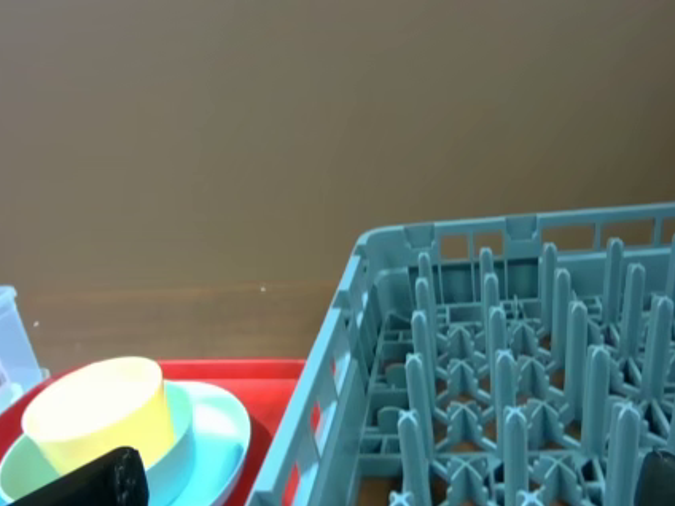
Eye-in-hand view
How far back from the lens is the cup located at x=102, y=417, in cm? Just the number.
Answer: 28.4
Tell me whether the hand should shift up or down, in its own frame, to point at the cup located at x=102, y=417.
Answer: down
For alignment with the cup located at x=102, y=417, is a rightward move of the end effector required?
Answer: Nope
